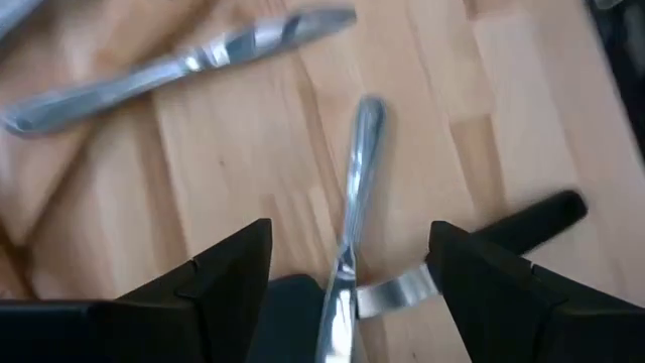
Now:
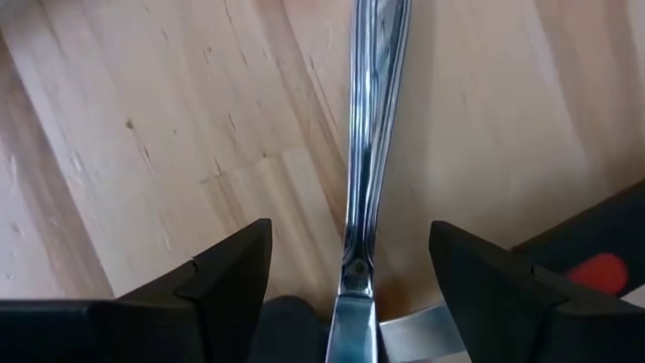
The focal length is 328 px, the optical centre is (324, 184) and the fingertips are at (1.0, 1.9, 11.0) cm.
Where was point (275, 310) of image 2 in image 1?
[287, 283]
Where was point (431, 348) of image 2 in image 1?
[382, 307]
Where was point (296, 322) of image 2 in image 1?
[302, 291]
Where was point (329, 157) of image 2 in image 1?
[335, 196]
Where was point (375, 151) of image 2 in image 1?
[362, 194]
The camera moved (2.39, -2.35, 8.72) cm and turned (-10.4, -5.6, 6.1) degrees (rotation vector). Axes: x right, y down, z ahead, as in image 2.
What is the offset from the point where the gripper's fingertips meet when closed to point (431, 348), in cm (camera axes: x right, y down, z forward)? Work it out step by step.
Same point in image 1: (382, 307)
Lens distortion: small
Without the rotation = (382, 307) rotated by (10.4, 5.6, -6.1) degrees = (422, 237)
Parallax in y = 237 − 348 = -111 px
Pixels from centre = 237 − 184 = 53 px
Depth = (focal length × move down − pixels from centre × move ahead) ÷ parallax = (328 × (-2.35) − 53 × 8.72) ÷ (-111) = (-770.8 − 462.16) ÷ (-111) = -1232.96 ÷ (-111) = 11.1 cm
Right of the camera = (x − centre x) × depth ÷ focal length = (431 − 324) × 11.1 ÷ 328 = 3.6 cm
Down from the camera = (y − centre y) × depth ÷ focal length = (348 − 184) × 11.1 ÷ 328 = 5.5 cm
From the fingertips = (right, down, depth) − fingertips = (3.6, 5.5, 11.1) − (1.0, 1.9, 11.0) = (2.6, 3.6, 0.1) cm
If I closed now, would that point be between the fingertips? no
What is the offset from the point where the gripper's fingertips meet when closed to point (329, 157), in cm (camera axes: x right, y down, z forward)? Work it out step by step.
Same point in image 1: (335, 196)
Lens distortion: small
Without the rotation = (335, 196) rotated by (10.4, 5.6, -6.1) degrees = (366, 133)
Parallax in x = 366 − 329 = 37 px
Pixels from centre = 366 − 324 = 42 px
Depth = (focal length × move right − pixels from centre × move ahead) ÷ parallax = (328 × 2.39 − 42 × 8.72) ÷ 37 = (783.92 − 366.24) ÷ 37 = 417.68 ÷ 37 = 11.3 cm
Right of the camera = (x − centre x) × depth ÷ focal length = (329 − 324) × 11.3 ÷ 328 = 0.2 cm
Down from the camera = (y − centre y) × depth ÷ focal length = (157 − 184) × 11.3 ÷ 328 = -0.9 cm
From the fingertips = (right, down, depth) − fingertips = (0.2, -0.9, 11.3) − (1.0, 1.9, 11.0) = (-0.8, -2.8, 0.3) cm
If I closed now, would that point be between the fingertips? no
